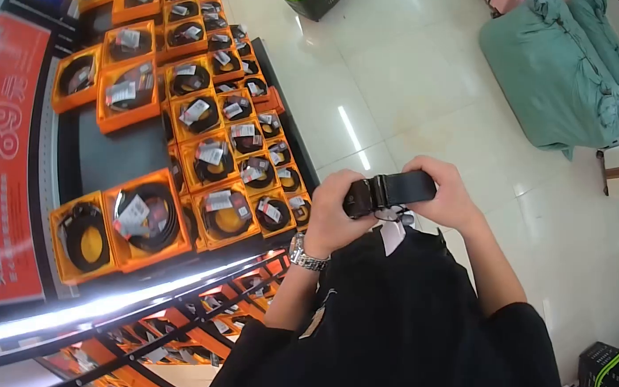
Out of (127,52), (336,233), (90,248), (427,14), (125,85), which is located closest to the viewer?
(336,233)

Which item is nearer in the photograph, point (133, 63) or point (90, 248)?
point (90, 248)

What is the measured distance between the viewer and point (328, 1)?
1.48 meters

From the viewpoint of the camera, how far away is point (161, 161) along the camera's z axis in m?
0.51

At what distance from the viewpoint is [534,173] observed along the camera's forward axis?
1190 mm

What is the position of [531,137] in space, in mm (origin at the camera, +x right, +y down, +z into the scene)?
(1243, -313, 1135)

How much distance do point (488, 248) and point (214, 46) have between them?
1.32 m

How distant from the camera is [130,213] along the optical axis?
40.3cm

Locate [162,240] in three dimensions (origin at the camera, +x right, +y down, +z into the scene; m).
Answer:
(-0.274, 0.088, 0.449)

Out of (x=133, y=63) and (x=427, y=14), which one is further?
(x=427, y=14)

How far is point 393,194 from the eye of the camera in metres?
0.31

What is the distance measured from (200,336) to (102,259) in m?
0.41

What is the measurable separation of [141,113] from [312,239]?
450mm

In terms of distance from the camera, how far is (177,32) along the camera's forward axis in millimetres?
803

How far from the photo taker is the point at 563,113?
2.858 ft

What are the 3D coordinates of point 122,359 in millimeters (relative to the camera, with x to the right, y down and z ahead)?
(-395, 343, 387)

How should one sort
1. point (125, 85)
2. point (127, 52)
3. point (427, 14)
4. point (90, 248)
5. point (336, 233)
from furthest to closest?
1. point (427, 14)
2. point (127, 52)
3. point (125, 85)
4. point (90, 248)
5. point (336, 233)

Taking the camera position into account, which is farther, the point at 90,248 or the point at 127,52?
the point at 127,52

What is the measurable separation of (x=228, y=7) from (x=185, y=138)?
78.55 inches

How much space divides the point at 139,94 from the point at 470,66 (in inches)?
66.57

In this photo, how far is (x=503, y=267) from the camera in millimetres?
301

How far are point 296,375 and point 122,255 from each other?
1.475 feet

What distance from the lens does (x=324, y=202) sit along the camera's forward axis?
0.34 metres
